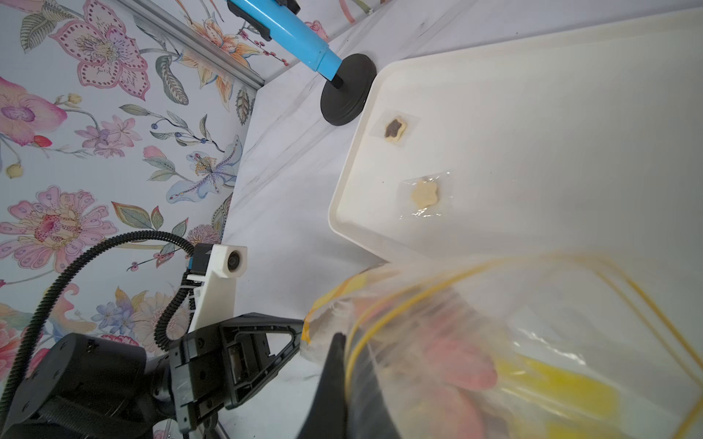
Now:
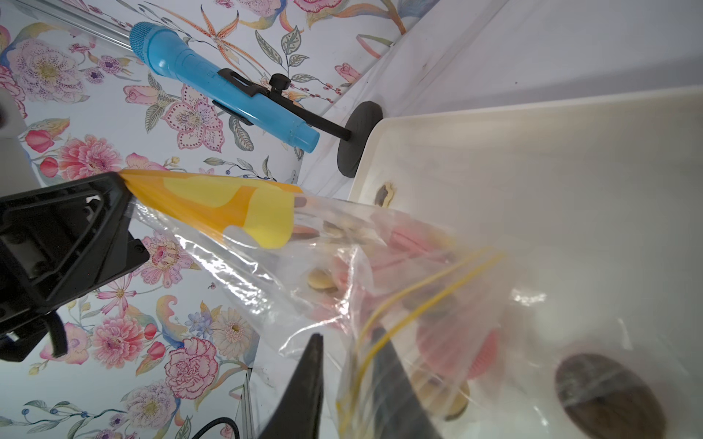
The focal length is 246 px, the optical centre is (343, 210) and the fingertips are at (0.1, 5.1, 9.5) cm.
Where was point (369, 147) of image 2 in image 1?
[374, 88]
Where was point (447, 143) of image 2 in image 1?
[466, 75]
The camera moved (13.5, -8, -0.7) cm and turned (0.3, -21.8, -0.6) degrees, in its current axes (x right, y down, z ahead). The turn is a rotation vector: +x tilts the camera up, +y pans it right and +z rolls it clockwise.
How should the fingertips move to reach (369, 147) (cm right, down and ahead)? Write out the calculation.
Match in image 1: (374, 88)
Lens distortion: small
Without the rotation = (374, 88) rotated by (-0.3, 21.8, 0.6) degrees = (481, 74)
Parallax in x = 481 - 369 = 112 px
Pixels from centre = 481 - 343 = 138 px
Depth = (focal length * move right - pixels from centre * move ahead) / parallax = (246 * 13.5 - 138 * (-0.7)) / 112 = (3321 - (-96.6)) / 112 = 3417.6 / 112 = 30.5 cm
Right of the camera: about 3.2 cm
Down from the camera: about -7.3 cm
Offset = (right, down, depth) - fingertips = (3.2, -7.3, 30.5) - (0.1, 5.1, 9.5) = (3.1, -12.4, 21.0) cm
Between the fingers? no
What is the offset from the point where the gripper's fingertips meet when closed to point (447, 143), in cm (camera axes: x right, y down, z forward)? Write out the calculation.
Match in image 1: (466, 75)
Lens distortion: small
Without the rotation = (466, 75) rotated by (-0.3, 21.8, 0.6) degrees = (621, 33)
Parallax in x = 621 - 447 = 174 px
Pixels from centre = 621 - 343 = 278 px
Depth = (focal length * move right - pixels from centre * move ahead) / parallax = (246 * 13.5 - 278 * (-0.7)) / 174 = (3321 - (-194.6)) / 174 = 3515.6 / 174 = 20.2 cm
Right of the camera: about 8.5 cm
Down from the camera: about -5.1 cm
Offset = (right, down, depth) - fingertips = (8.5, -5.1, 20.2) - (0.1, 5.1, 9.5) = (8.4, -10.2, 10.7) cm
Between the fingers? no
